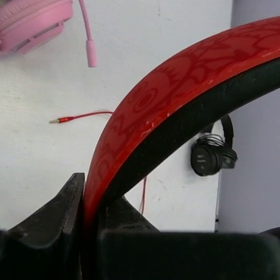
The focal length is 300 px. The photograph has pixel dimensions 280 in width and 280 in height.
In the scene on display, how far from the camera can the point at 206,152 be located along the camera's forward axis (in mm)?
646

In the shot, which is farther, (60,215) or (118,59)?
(118,59)

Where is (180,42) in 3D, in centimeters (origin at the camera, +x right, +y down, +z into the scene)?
(8.2, -20.2, 63.7)

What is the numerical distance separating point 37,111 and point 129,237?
400 millimetres

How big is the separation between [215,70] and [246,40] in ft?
0.045

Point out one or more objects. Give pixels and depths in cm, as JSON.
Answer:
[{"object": "pink headphones", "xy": [24, 18], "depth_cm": 28.9}]

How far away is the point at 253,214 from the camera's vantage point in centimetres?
78.2

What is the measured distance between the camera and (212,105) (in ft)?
0.270

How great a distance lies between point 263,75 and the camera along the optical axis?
8.1cm

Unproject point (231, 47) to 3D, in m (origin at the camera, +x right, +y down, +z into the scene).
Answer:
(0.025, -0.025, 0.085)

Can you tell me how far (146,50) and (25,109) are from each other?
0.885 feet

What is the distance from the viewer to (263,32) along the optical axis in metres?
0.086

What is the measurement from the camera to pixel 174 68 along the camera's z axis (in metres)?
0.091

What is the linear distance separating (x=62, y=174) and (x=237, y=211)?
21.28 inches

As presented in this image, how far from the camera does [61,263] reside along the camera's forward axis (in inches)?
2.53

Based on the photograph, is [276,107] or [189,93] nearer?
[189,93]

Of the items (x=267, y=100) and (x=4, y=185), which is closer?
(x=4, y=185)

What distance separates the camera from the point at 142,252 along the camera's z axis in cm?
3.1
